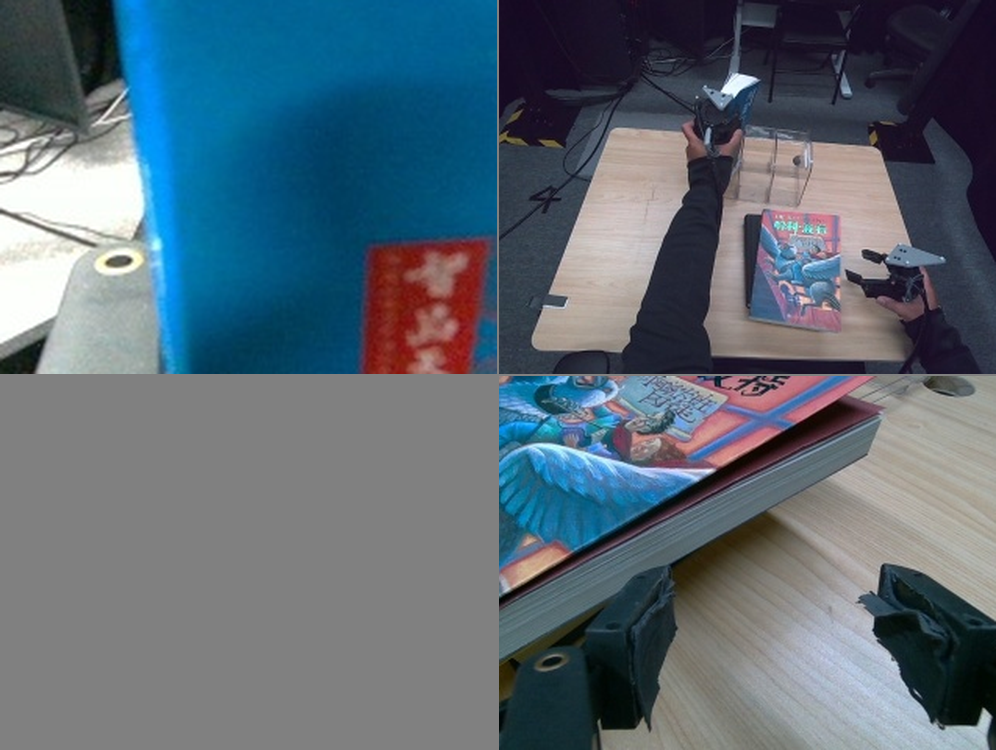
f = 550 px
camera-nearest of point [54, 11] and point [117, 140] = point [54, 11]
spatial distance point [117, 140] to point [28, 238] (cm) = 49
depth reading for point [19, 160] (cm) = 175
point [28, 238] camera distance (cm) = 145
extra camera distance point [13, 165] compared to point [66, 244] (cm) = 29
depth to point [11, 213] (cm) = 153
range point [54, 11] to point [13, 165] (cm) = 54
